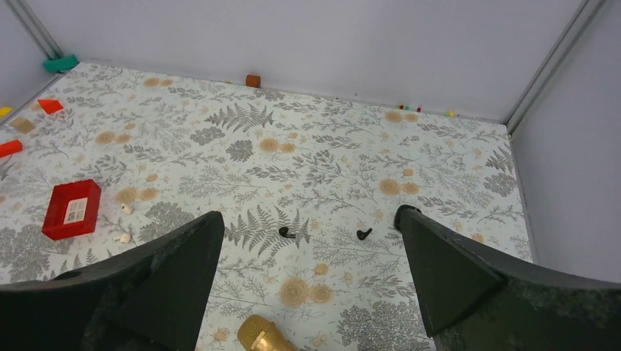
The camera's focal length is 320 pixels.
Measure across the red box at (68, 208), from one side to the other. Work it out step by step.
Real size ≈ 7.7 cm
Edge pixels: (49, 205), (96, 213)
Size in pixels = √((96 - 49)² + (213 - 205)²) = 48 px
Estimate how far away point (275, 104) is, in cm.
75.1
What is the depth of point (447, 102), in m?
0.74
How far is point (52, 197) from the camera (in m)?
0.55
